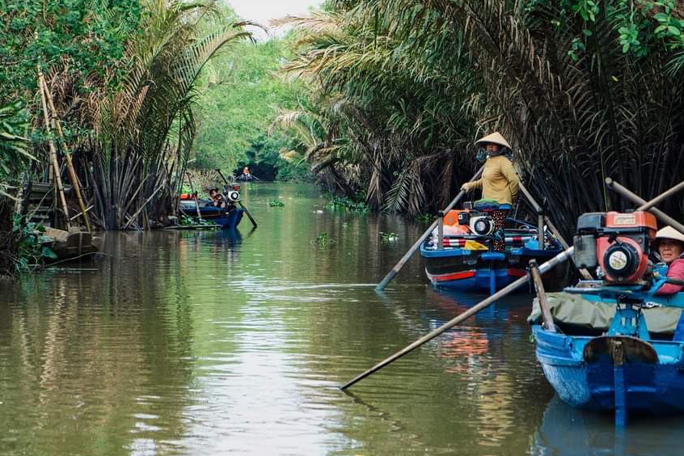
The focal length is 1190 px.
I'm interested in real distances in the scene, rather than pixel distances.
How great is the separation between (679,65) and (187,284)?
7.39 metres

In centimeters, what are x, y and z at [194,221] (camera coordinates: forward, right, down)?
(3070, -381, -18)

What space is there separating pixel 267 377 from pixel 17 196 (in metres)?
9.47

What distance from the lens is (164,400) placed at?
355 inches

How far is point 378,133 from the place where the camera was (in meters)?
37.7

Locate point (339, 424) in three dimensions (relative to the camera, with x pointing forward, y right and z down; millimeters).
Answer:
(8319, -14, 1365)

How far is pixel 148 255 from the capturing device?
2152 cm

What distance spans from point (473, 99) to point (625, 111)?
4647 millimetres

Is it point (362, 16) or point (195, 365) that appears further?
point (362, 16)

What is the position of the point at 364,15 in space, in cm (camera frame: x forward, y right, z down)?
(1857, 35, -331)

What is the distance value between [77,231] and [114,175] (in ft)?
22.5

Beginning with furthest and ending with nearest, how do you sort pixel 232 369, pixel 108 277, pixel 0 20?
pixel 108 277, pixel 0 20, pixel 232 369

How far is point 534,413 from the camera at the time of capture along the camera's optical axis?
28.8 ft

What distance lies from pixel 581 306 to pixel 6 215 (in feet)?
32.7

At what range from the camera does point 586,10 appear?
1225 cm

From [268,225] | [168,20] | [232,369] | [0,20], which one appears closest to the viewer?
[232,369]

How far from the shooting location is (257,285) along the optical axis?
56.1 ft

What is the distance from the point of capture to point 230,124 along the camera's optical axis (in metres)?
51.1

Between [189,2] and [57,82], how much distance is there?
4.54m

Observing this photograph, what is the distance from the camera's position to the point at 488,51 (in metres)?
17.9

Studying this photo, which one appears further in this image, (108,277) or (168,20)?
(168,20)

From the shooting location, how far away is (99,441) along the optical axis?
7.73m

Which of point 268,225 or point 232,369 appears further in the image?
point 268,225
